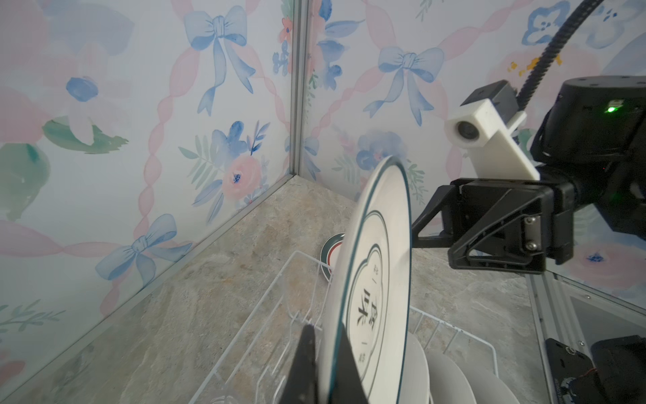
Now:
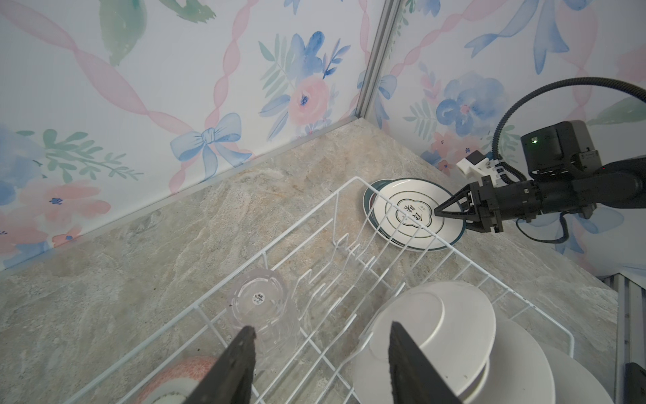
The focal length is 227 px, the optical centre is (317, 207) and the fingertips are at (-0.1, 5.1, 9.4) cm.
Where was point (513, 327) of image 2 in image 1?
[447, 361]
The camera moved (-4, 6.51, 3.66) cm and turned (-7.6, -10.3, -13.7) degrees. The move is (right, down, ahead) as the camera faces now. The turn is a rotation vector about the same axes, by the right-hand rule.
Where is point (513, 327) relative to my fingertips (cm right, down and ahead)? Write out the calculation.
Same point in image 1: (447, 361)
Lens distortion: small
With the camera's turn undone = (447, 361) rotated by (7.6, 10.3, 13.7) degrees = (452, 365)
Disparity in x = 452 − 513 = -61 px
Pixels from centre = 452 − 317 = 135 px
Depth = (focal length × move right − pixels from centre × move ahead) / disparity = (227 × (-4) − 135 × 3.66) / (-61) = (-908 − 494.1) / (-61) = -1402.1 / (-61) = 23.0 cm
Right of the camera ≈ 20.0 cm
Down from the camera ≈ 11.4 cm
From the fingertips = (right, down, depth) − fingertips = (20.0, 11.4, 23.0) − (-0.1, 5.1, 9.4) = (20.1, 6.3, 13.6) cm
If I closed now, would that point be between the fingertips? no
